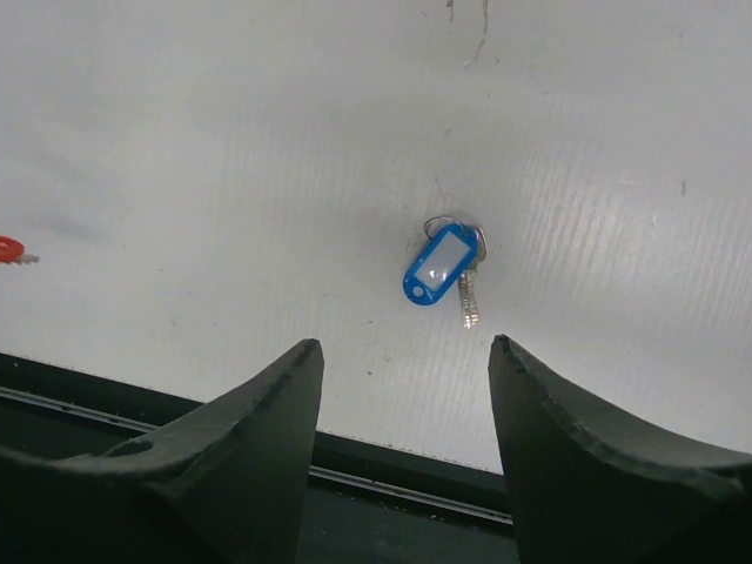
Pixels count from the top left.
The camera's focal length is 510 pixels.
- If I'm looking into the lens and want the red-headed key located at (4, 249) moved next to the blue-tagged key located at (447, 255), do I move it to my left or right?
A. left B. right
- A.
- On a round trip from its current spot to the red-headed key located at (4, 249) and back, does the gripper's outbound leg head left in the camera view?
A. no B. yes
- B.
